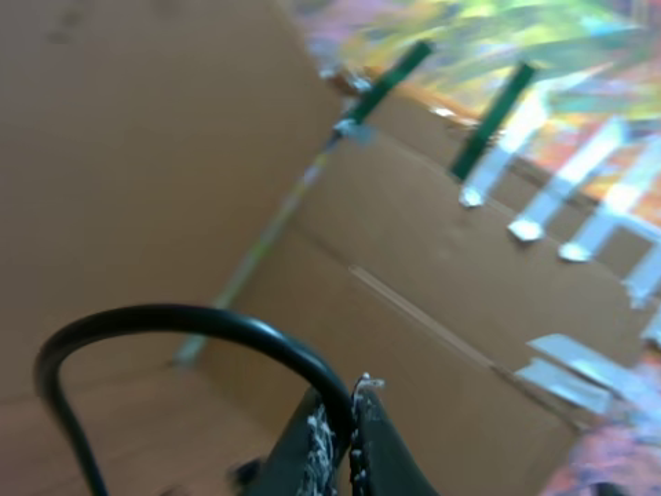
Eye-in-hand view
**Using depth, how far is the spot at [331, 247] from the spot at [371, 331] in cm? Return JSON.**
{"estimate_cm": 22.3}

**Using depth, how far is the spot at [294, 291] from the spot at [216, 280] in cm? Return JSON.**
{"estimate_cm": 18.6}

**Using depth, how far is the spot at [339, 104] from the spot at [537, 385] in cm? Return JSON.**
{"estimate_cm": 76.2}

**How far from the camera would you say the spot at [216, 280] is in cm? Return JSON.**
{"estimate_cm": 105.0}

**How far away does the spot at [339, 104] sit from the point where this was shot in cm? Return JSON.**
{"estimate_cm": 105.3}

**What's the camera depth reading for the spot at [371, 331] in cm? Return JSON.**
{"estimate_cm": 103.9}

